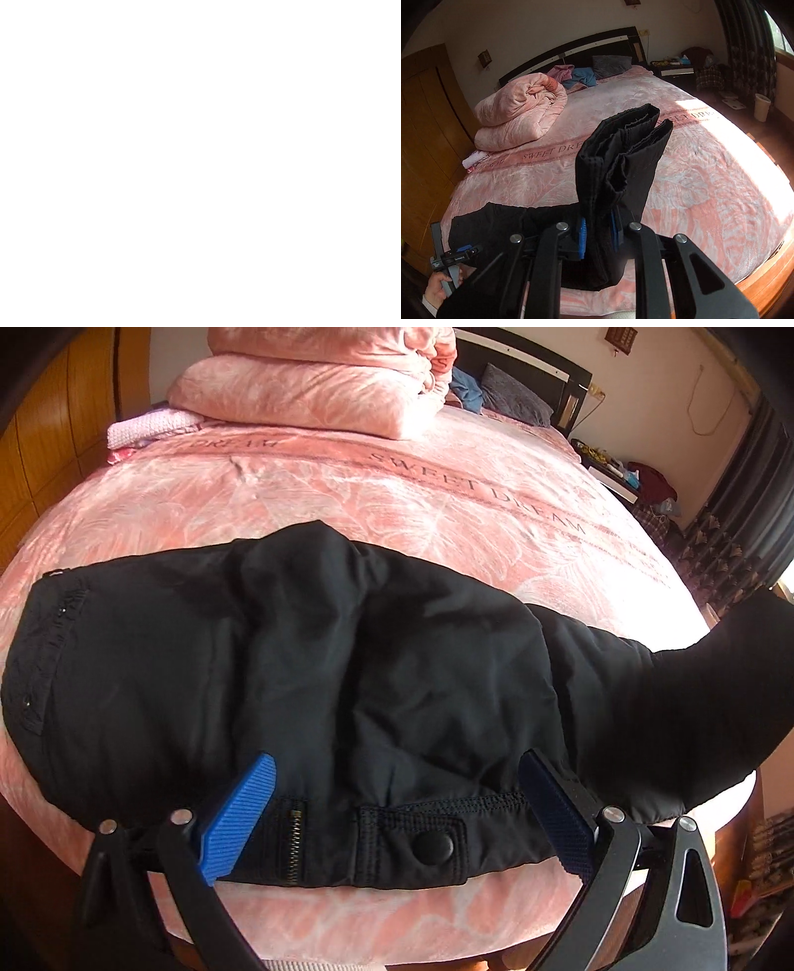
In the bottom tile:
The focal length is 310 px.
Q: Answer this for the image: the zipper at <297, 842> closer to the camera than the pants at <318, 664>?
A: Yes
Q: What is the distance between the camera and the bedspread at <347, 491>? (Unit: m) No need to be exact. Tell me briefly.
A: 0.34 metres, roughly.
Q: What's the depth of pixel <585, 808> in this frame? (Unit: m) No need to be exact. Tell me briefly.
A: About 0.07 metres.
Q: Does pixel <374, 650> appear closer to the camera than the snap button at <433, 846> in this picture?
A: No
